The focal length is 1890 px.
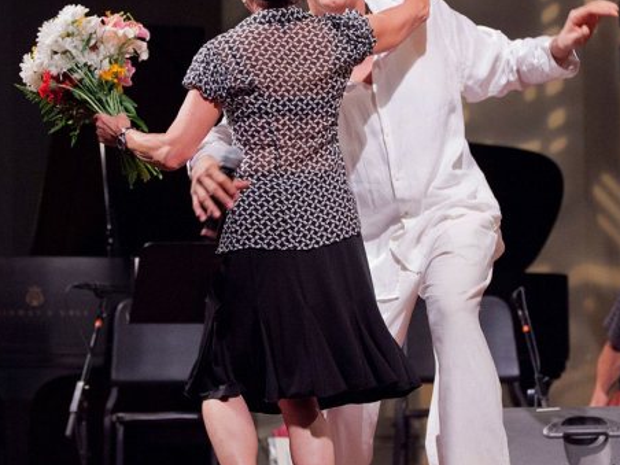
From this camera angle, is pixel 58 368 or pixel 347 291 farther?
pixel 58 368

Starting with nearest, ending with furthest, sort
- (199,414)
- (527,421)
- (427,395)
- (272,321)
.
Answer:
(272,321) < (527,421) < (199,414) < (427,395)

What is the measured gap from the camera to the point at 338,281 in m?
4.16

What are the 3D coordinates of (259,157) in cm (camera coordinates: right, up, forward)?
(-11, 17, 420)

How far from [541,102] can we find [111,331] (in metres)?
2.67

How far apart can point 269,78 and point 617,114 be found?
480 centimetres

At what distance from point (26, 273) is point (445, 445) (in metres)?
2.82

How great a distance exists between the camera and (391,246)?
459 cm

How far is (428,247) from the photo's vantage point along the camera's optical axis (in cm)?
451

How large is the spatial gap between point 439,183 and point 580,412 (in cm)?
133

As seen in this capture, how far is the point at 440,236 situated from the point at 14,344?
2.68m

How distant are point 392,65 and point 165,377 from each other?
2457 mm

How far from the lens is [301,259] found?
13.6 ft

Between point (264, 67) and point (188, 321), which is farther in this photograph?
point (188, 321)

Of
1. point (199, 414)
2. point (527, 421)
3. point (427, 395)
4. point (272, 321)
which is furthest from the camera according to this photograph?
point (427, 395)

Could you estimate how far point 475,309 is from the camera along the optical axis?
4432 mm

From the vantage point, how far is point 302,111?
420 centimetres

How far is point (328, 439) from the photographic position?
4.17 m

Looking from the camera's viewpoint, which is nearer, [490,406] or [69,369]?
[490,406]

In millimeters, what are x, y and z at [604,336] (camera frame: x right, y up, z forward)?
(1334, -473, 8630)

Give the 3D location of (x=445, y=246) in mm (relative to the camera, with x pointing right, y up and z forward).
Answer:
(319, -32, 4475)

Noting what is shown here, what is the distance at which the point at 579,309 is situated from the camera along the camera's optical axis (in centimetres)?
856

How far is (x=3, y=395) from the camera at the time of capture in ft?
22.1
